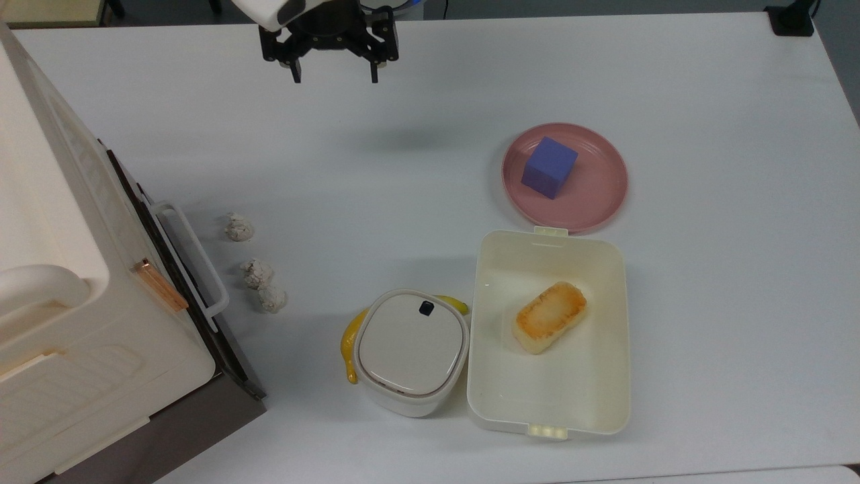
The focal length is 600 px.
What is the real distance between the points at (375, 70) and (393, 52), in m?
0.043
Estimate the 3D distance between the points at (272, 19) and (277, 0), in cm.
1.7
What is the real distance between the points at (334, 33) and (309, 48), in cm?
5.9
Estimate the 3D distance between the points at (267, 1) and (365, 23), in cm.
14.0
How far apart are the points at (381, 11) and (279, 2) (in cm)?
14.8
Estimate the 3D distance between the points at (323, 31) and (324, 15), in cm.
2.2
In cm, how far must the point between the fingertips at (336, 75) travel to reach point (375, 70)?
5.5
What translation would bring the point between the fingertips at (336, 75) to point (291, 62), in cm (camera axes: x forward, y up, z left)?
-4.5, 0.3, 4.5
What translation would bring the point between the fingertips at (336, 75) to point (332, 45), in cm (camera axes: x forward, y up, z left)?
-6.9, 1.5, -0.5
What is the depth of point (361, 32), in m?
0.649
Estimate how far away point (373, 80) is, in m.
0.727
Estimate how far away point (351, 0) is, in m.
0.591
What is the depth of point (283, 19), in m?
0.543
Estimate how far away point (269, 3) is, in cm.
52.6
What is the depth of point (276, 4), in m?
0.525
